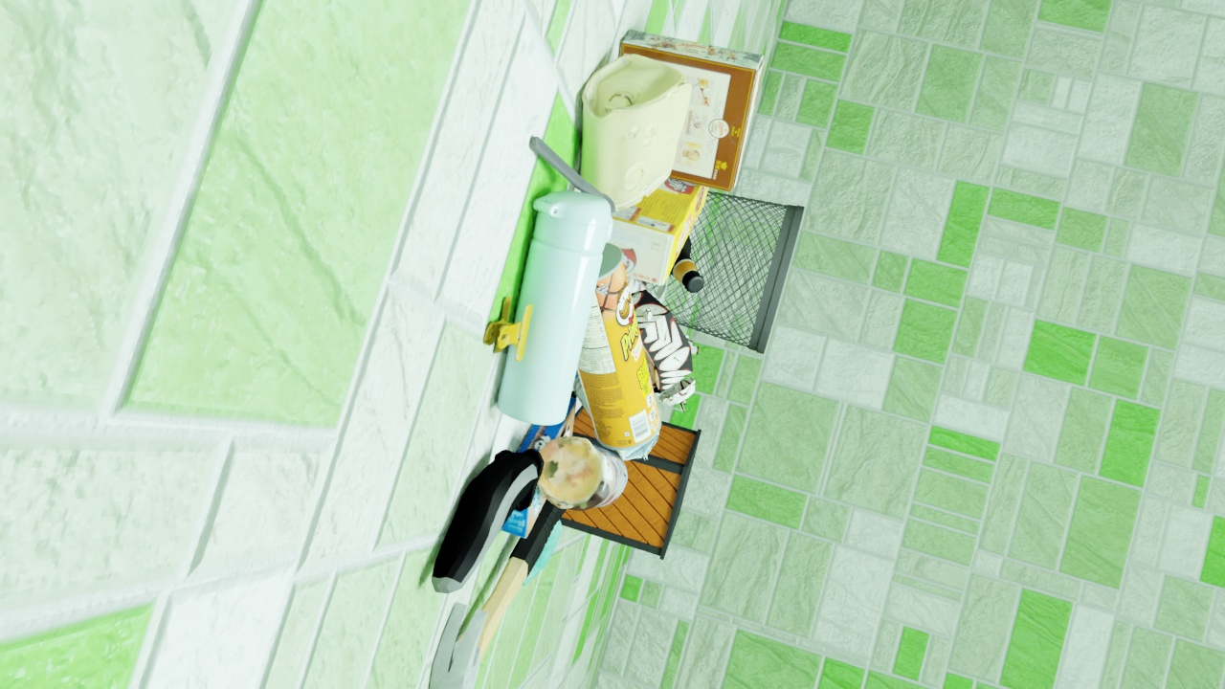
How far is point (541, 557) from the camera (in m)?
1.123
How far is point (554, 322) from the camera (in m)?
0.754
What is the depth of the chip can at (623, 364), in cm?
90.5
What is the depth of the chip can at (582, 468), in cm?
97.9
